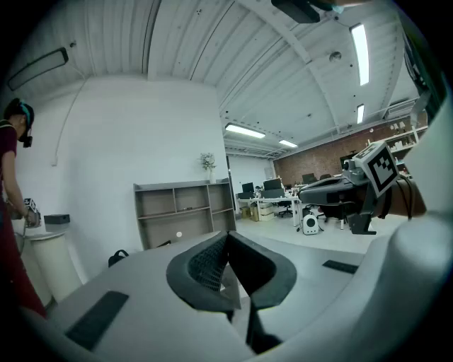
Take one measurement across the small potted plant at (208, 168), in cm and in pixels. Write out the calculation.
True size: about 33.0 cm
Edge pixels: (207, 153), (209, 181)
Size in the image = sqrt((209 - 207)^2 + (181 - 153)^2) = 28 px
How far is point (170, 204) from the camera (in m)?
1.056
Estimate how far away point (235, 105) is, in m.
2.475
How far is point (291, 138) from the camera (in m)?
4.614
